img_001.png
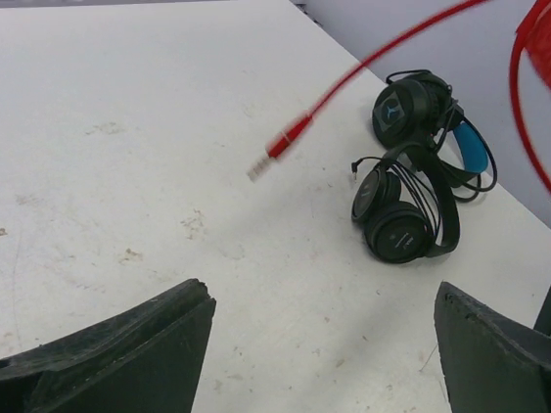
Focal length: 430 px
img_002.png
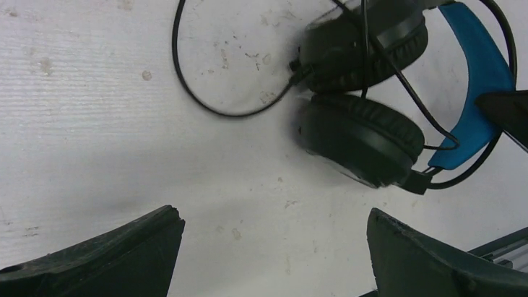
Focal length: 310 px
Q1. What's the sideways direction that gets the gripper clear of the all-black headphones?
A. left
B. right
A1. A

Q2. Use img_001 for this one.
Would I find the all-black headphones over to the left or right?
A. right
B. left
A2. A

